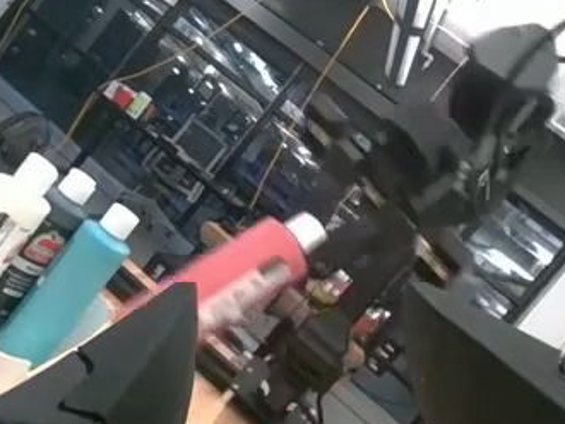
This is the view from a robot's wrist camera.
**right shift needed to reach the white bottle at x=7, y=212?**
nope

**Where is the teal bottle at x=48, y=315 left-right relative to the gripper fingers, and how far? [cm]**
19.4 to the left

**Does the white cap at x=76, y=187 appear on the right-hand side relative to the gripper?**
nope

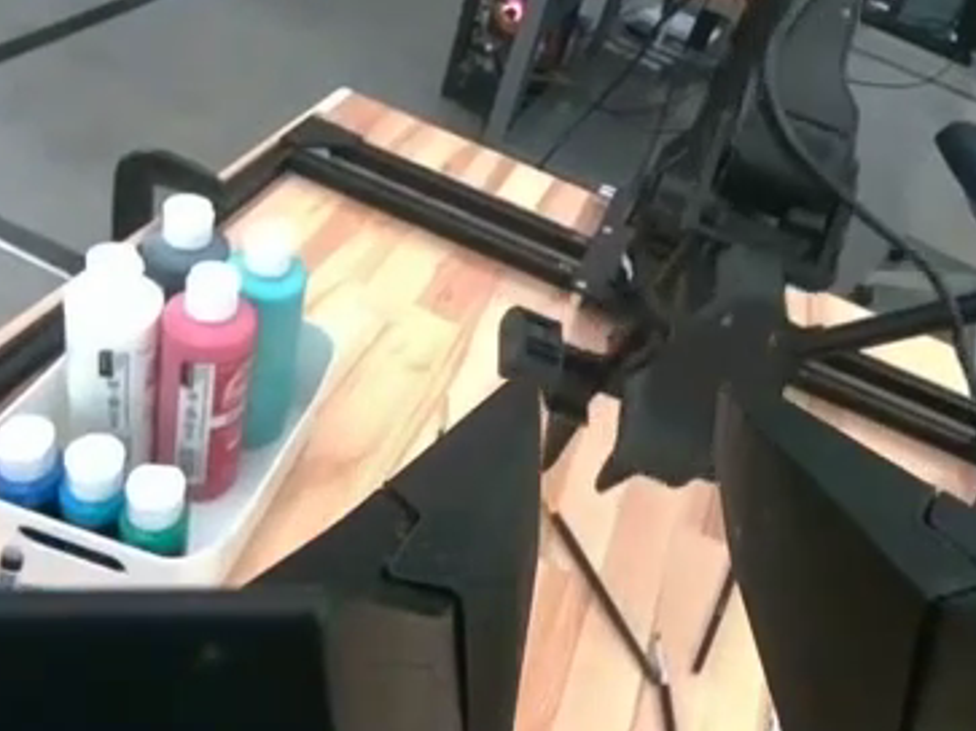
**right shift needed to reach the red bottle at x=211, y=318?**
nope

